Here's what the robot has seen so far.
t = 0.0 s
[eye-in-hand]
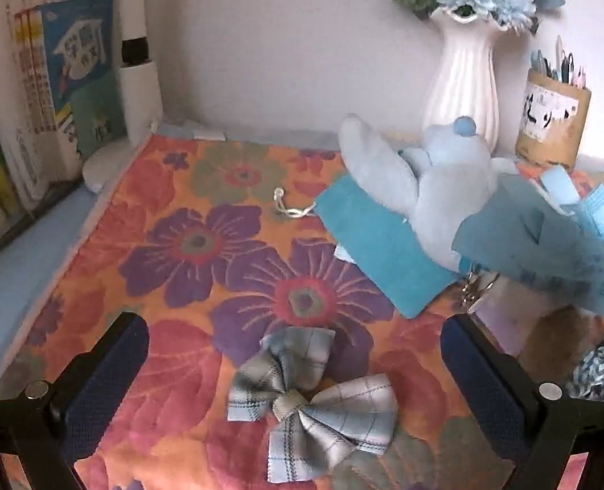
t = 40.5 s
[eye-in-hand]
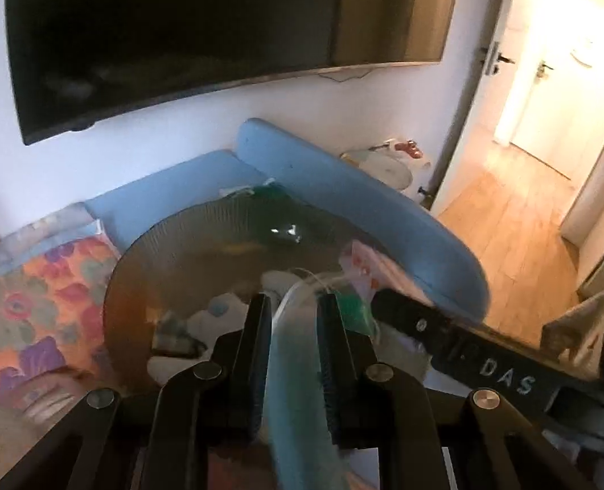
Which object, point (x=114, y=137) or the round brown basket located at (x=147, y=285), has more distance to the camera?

Point (x=114, y=137).

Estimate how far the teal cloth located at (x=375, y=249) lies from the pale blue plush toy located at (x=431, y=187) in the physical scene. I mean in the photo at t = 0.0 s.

6.4 centimetres.

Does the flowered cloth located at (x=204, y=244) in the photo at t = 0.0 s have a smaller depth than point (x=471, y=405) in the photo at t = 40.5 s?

No.

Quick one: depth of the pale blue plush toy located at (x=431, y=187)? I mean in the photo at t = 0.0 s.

17.4 centimetres.

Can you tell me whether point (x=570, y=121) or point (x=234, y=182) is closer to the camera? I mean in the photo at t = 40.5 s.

Point (x=234, y=182).

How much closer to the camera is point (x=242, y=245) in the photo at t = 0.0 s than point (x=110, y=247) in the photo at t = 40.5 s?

11.0 centimetres.

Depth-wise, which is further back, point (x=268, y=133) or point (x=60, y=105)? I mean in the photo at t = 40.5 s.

Point (x=268, y=133).

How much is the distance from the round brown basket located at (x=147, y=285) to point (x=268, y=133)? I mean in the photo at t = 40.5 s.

30.9 centimetres.

